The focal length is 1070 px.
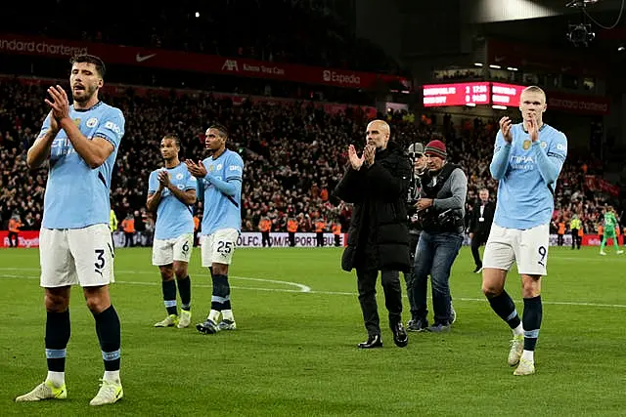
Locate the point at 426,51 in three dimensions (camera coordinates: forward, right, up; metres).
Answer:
(69.38, 7.42, 10.26)

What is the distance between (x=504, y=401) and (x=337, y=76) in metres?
55.1

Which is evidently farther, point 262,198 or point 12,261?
point 262,198

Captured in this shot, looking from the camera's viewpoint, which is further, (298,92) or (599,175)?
(599,175)

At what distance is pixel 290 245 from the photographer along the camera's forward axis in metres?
48.6

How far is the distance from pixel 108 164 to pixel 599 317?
370 inches

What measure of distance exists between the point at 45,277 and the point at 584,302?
40.1 ft

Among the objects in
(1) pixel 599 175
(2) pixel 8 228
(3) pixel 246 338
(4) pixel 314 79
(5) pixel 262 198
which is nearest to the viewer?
(3) pixel 246 338

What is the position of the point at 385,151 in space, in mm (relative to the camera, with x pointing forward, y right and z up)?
(11734, 803, 625)

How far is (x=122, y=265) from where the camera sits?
97.1 feet

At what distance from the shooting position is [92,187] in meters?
8.03

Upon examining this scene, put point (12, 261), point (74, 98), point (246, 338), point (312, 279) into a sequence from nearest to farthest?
1. point (74, 98)
2. point (246, 338)
3. point (312, 279)
4. point (12, 261)

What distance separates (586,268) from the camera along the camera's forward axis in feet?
99.5

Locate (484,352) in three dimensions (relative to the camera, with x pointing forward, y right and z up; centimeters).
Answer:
(1137, 183, -153)

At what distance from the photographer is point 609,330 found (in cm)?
1365

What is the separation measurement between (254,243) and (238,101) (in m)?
14.0

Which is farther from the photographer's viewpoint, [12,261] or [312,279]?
[12,261]

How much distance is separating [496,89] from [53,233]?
198 ft

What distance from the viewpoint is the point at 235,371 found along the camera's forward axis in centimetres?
990

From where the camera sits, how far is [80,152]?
25.3ft

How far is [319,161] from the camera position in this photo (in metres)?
56.0

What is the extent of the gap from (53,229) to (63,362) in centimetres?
109

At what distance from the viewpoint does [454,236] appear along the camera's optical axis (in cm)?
1333
